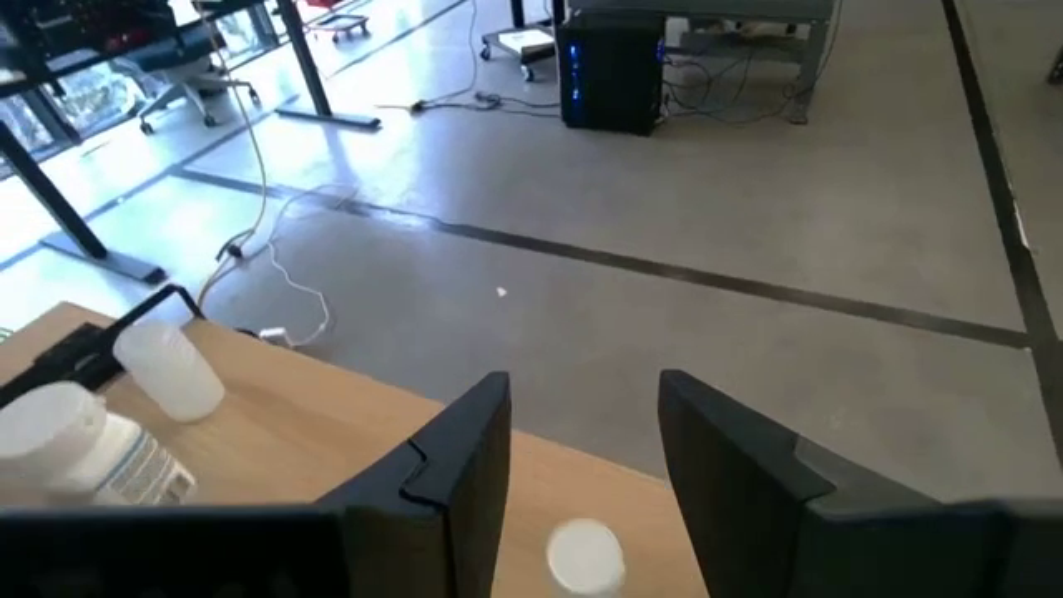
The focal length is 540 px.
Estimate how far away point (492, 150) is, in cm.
264.6
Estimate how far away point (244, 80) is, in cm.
354.4
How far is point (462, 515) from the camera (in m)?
0.065
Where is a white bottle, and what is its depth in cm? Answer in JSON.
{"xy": [156, 354], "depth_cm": 29.2}
